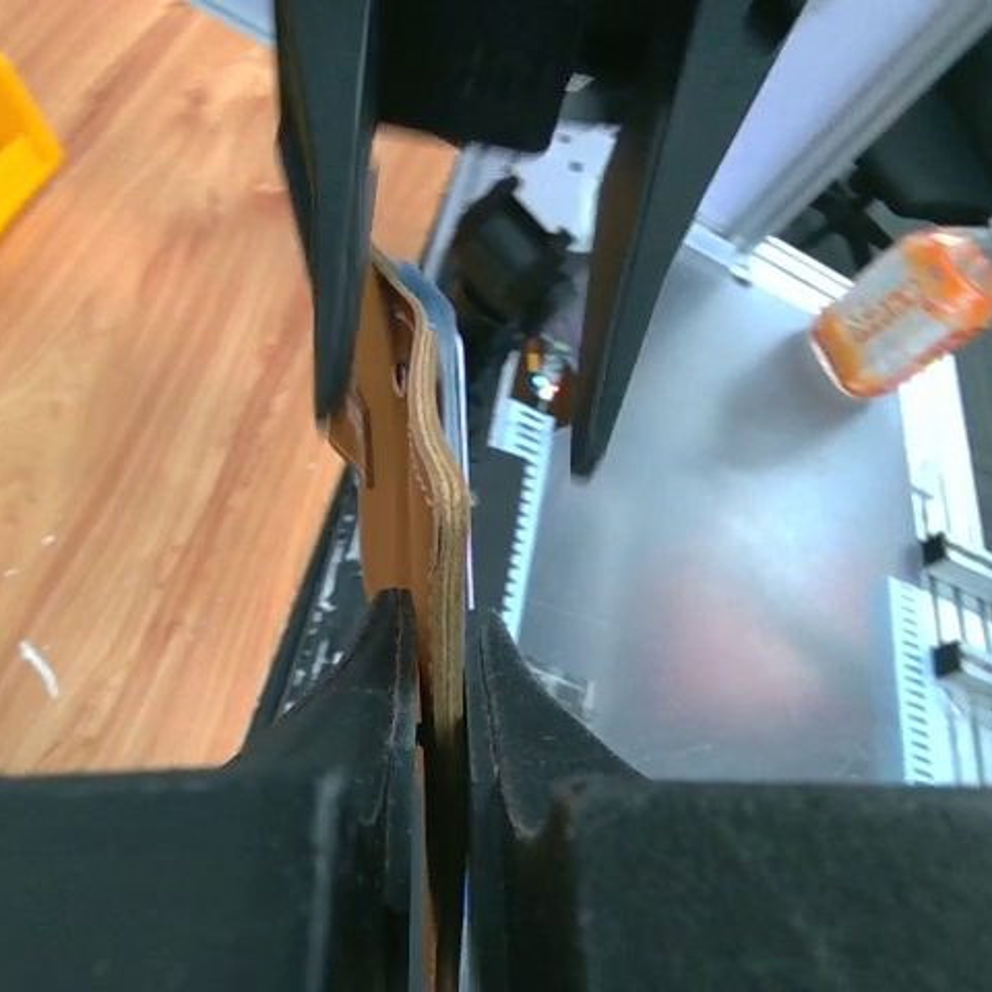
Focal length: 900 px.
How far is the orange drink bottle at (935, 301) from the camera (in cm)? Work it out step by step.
Real size ≈ 10.5 cm
Endpoints: (897, 244), (964, 343)
Size in the image = √((964 - 897)² + (343 - 244)²) = 120 px
Depth = focal length · real size / size in the image = 900 · 10.5 / 120 = 78.8 cm
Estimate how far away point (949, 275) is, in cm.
74.5
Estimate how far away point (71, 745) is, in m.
0.442
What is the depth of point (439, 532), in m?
0.118
